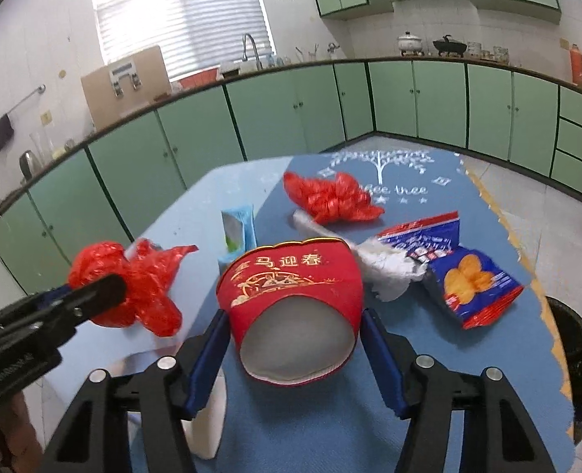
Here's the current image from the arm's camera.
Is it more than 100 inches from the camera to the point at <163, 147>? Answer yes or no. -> No
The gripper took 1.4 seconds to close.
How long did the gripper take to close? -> 1.4 seconds
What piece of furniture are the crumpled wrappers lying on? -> A blue table
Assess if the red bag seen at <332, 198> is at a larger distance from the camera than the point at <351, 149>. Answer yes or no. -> No
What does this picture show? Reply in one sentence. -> A black gripper is over a blue table scattered with crumpled wrappers and other items, in a kitchen with green cabinets.
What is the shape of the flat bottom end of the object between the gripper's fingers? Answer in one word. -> Round
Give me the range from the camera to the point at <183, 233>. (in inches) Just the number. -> 14.3
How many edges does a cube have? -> A cube has twelve edges.
